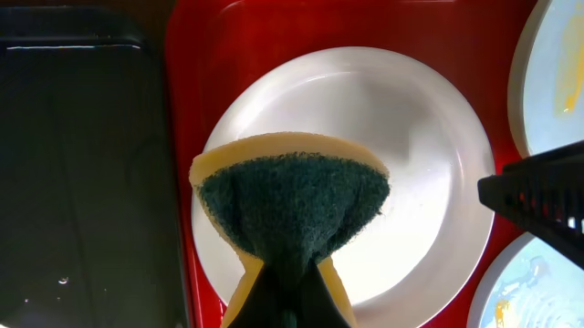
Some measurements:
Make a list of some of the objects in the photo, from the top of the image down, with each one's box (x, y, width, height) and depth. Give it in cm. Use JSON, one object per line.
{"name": "red tray", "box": [166, 0, 371, 328], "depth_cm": 17.1}
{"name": "white plate", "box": [508, 0, 76, 157], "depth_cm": 19.9}
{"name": "black tray", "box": [0, 7, 190, 321], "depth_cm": 17.5}
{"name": "white plate", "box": [193, 47, 301, 281], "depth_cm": 20.6}
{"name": "white plate", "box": [467, 233, 117, 95], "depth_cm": 21.9}

